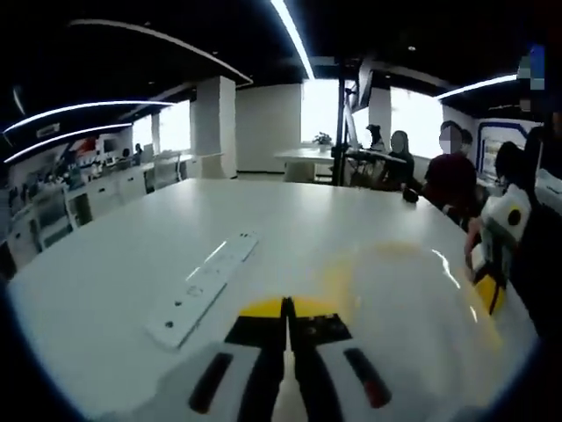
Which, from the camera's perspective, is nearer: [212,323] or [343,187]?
[212,323]

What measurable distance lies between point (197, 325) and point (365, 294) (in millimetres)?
214

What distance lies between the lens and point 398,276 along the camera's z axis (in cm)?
23.6

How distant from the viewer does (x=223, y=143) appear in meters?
4.037

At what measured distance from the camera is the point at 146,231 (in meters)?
0.353

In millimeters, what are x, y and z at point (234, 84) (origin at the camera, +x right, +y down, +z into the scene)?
(-1309, -3336, 3981)

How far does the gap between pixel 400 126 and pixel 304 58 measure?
10.237ft

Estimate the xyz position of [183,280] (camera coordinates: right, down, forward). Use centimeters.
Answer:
(-14.7, 10.2, 22.8)

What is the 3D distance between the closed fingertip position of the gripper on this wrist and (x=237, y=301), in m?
0.115

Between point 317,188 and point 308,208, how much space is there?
22.4 centimetres

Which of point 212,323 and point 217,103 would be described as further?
point 217,103

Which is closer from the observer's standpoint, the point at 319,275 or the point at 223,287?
the point at 223,287

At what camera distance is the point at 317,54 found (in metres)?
2.756

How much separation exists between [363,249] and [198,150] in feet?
15.418

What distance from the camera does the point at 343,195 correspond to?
24.84 inches

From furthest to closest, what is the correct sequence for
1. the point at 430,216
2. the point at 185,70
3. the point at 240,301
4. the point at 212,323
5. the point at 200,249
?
the point at 185,70 > the point at 430,216 > the point at 200,249 > the point at 240,301 > the point at 212,323

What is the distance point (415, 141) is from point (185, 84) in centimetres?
644.9

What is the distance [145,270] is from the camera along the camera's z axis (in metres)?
0.231

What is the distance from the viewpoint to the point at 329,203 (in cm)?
54.8

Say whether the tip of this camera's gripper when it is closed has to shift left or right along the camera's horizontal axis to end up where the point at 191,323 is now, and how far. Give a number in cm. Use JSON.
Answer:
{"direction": "left", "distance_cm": 10.0}

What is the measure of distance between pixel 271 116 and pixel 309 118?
1048 mm

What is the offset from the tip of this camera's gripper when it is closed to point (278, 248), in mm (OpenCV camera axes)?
(-7, 17, 200)

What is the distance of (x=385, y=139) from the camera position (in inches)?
163.90

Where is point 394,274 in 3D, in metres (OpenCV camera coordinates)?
(0.175, 0.102, 0.241)

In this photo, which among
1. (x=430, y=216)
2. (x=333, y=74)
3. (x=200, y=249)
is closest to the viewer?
(x=200, y=249)

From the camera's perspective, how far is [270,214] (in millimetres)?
471

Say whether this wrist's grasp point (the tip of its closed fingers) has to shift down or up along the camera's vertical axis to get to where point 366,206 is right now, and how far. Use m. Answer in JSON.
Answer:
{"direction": "up", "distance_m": 0.063}
